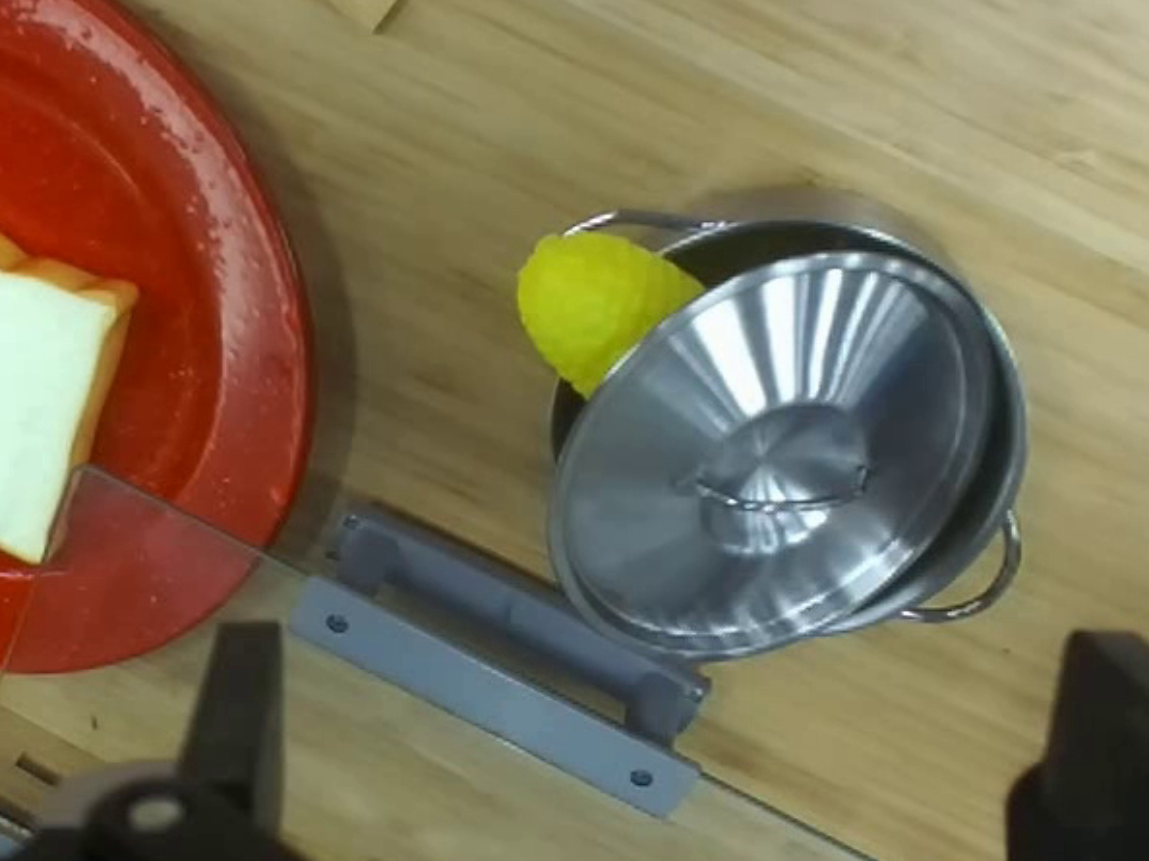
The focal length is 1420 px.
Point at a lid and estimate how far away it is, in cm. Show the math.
Location: (666, 507)
Endpoints: (604, 623), (949, 278)
Span in the image = √((949 - 604)² + (623 - 278)²) = 488 px
True span ≈ 12.2 cm
Depth = focal length · true span / span in the image = 1420 · 12.2 / 488 = 35.5 cm
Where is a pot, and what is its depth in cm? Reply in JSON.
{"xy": [1006, 401], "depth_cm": 36.1}
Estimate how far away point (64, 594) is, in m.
0.49
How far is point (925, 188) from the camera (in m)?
0.39
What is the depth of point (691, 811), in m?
0.52
